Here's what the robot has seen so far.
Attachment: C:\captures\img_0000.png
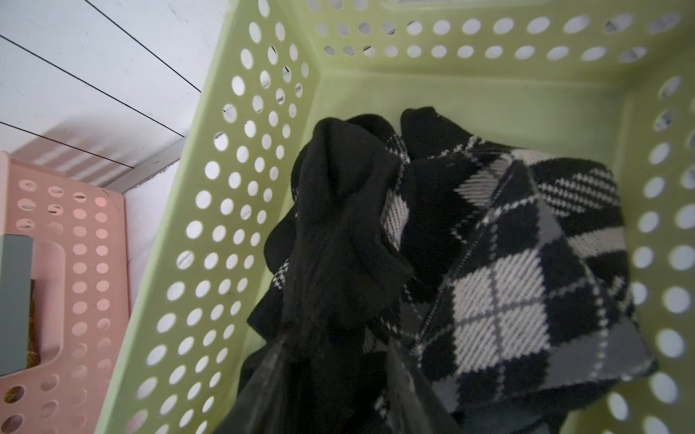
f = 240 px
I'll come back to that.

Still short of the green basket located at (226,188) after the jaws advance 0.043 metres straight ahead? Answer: yes
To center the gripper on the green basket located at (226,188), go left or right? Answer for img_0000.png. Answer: left
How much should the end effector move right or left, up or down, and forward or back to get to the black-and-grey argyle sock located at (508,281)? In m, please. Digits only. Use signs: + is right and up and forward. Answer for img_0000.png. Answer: 0.060, 0.030, 0.005
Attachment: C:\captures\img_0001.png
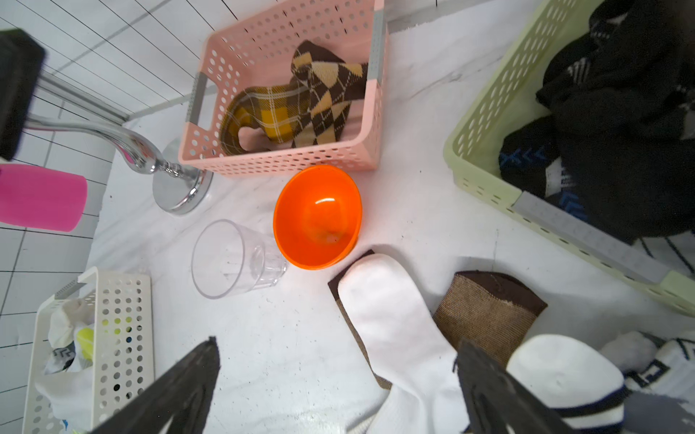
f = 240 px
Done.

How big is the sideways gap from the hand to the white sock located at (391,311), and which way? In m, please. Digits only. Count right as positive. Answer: 0.056
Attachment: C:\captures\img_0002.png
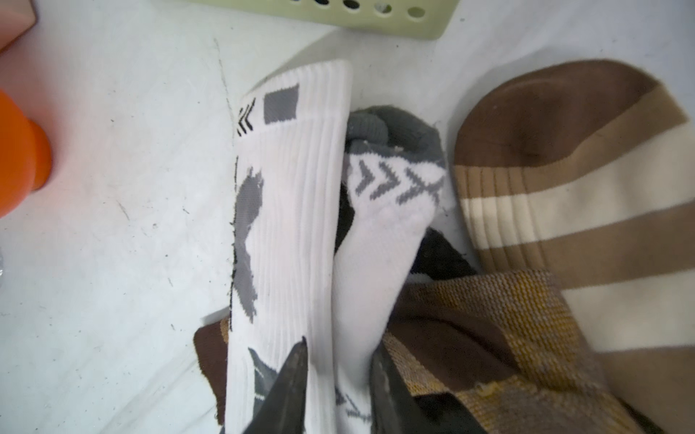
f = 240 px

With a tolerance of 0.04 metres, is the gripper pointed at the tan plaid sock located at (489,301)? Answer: no
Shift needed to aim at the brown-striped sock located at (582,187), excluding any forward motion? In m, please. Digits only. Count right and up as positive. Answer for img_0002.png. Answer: 0.097, 0.055
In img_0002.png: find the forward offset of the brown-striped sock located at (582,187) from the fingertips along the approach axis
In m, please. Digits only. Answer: 0.029
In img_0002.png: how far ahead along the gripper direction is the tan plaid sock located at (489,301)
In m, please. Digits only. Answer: 0.011
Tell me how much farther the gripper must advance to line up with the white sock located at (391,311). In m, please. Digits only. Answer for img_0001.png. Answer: 0.129
